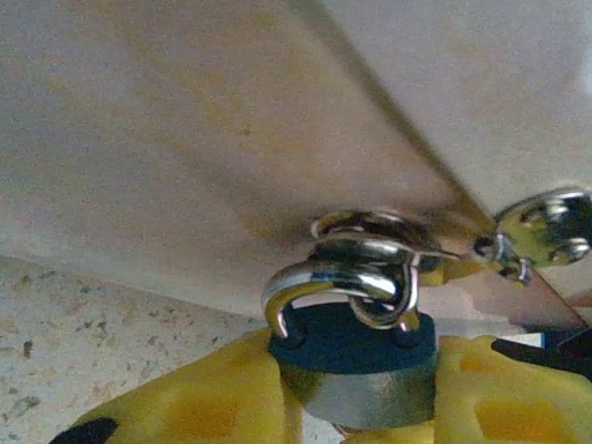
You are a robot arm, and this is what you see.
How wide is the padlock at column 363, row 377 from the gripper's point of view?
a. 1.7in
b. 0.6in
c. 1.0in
c
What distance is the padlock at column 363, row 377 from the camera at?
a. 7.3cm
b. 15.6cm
a
